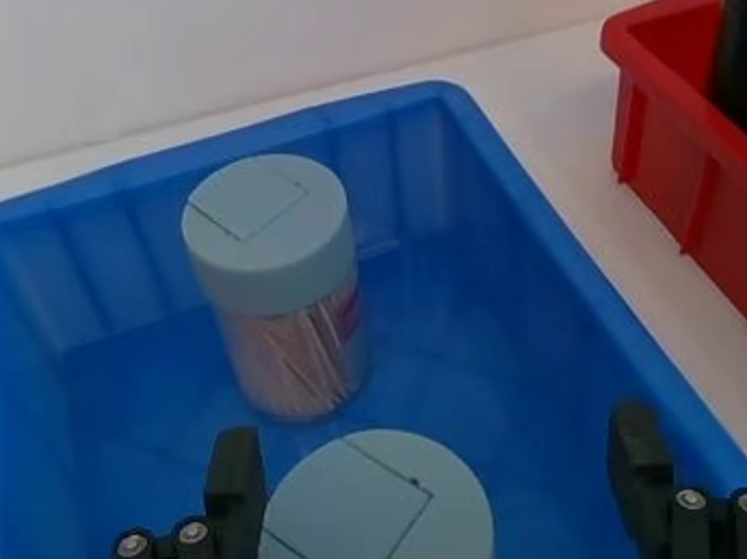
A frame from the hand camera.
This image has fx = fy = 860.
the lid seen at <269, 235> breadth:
0.045 m
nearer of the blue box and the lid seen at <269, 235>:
The lid
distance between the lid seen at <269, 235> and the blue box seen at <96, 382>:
0.108 m
